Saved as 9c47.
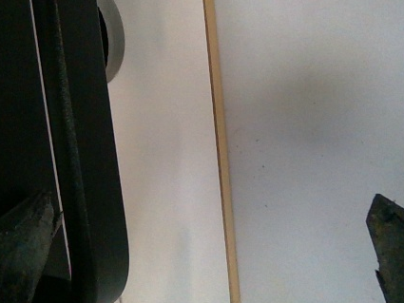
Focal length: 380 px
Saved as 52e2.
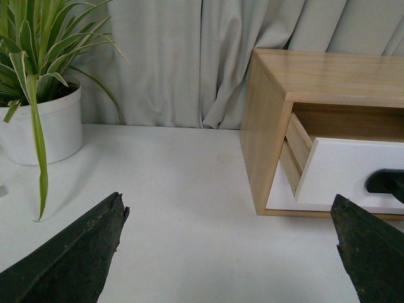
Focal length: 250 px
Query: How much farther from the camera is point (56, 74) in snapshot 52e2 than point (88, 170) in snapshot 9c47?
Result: 23.7 centimetres
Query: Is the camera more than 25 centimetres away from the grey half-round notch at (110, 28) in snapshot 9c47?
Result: No
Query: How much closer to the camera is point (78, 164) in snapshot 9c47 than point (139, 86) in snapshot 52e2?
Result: 49.9 centimetres
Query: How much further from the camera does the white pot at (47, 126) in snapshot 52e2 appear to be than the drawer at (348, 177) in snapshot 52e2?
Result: 19.7 centimetres
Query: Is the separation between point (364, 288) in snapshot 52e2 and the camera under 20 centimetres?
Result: Yes
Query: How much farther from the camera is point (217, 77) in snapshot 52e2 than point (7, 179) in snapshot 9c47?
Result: 46.4 centimetres
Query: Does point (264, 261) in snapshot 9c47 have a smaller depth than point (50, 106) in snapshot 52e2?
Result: Yes
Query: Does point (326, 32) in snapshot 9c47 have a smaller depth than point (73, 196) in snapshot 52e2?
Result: Yes
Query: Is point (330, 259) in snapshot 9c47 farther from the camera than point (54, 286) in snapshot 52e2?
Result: Yes
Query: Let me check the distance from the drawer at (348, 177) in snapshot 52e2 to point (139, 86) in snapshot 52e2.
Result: 47.1 centimetres
